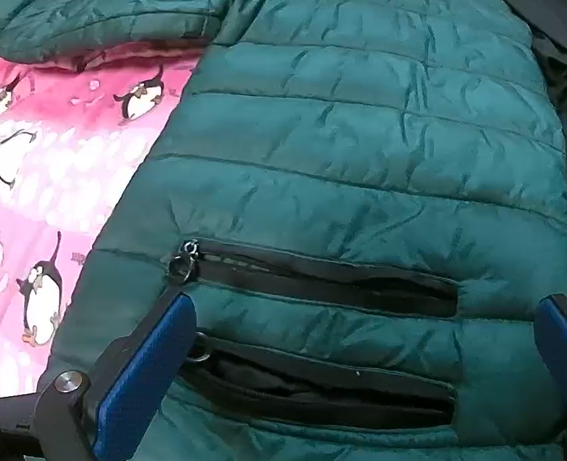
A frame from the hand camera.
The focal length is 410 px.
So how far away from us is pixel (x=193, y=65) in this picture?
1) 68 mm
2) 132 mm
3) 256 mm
3
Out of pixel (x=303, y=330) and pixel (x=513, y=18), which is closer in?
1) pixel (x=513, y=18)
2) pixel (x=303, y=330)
2
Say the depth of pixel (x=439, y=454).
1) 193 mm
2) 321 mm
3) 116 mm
3
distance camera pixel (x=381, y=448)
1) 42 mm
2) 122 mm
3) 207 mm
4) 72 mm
2
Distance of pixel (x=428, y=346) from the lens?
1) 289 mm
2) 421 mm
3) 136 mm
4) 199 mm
3
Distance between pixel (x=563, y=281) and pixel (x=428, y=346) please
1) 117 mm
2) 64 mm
2
